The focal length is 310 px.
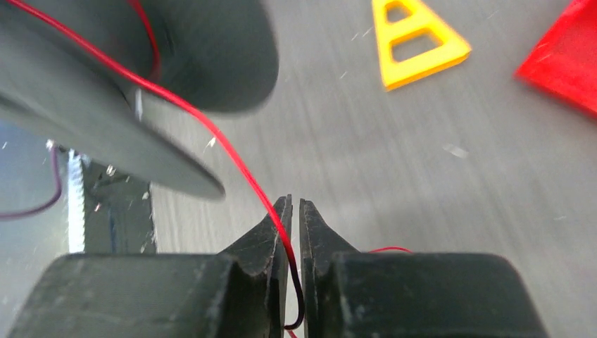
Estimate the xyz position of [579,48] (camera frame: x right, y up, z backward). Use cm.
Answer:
(26.4, 11.5, -28.6)

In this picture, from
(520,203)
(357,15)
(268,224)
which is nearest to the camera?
(268,224)

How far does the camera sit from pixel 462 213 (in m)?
0.313

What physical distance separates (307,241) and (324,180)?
26.2cm

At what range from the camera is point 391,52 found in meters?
0.373

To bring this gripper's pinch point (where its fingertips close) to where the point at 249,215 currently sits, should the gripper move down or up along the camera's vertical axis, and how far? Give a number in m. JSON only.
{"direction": "down", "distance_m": 0.038}

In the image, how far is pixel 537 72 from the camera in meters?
0.295

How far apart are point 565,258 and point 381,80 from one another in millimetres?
258

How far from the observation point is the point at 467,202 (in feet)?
1.031

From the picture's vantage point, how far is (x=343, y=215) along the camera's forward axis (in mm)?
340

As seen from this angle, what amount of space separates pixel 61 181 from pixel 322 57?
1.351 feet

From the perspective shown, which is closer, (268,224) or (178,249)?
(268,224)

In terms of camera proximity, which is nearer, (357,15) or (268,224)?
(268,224)

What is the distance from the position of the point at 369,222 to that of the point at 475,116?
16.6 cm

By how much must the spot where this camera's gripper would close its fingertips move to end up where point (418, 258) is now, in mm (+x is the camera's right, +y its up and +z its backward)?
(16, 7, 115)

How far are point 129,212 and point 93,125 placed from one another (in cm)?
35.0

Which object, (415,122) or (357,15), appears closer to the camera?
(415,122)

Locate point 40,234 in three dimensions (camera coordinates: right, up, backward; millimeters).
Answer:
(-364, -90, -422)

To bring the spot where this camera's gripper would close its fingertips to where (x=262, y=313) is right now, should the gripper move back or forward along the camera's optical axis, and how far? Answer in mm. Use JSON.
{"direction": "back", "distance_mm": 89}

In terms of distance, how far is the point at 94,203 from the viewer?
0.414m

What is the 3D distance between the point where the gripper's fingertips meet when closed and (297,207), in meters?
0.206

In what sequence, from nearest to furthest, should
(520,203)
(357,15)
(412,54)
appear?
(520,203)
(412,54)
(357,15)

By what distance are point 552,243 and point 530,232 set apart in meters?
0.020

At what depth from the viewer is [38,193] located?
44.1 centimetres

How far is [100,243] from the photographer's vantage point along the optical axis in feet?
1.298

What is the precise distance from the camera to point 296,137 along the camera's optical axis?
1.230ft

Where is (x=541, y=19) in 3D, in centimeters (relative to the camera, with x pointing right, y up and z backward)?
(27.4, 17.2, -34.3)
